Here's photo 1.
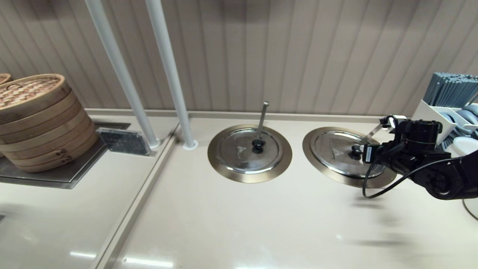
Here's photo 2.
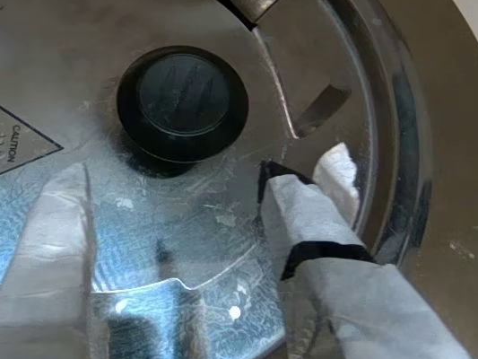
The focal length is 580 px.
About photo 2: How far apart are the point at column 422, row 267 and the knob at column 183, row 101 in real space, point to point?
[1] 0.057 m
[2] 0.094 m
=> [2] 0.094 m
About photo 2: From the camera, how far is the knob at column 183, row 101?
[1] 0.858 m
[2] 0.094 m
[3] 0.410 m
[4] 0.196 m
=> [4] 0.196 m
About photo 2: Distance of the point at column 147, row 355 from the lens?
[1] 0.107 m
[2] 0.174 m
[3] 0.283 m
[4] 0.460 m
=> [2] 0.174 m
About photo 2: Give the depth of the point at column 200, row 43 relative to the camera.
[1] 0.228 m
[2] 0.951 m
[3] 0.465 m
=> [1] 0.228 m
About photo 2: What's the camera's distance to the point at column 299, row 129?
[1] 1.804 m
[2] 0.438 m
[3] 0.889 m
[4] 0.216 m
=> [4] 0.216 m
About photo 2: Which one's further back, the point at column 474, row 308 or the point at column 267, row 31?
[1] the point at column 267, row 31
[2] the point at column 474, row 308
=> [1] the point at column 267, row 31
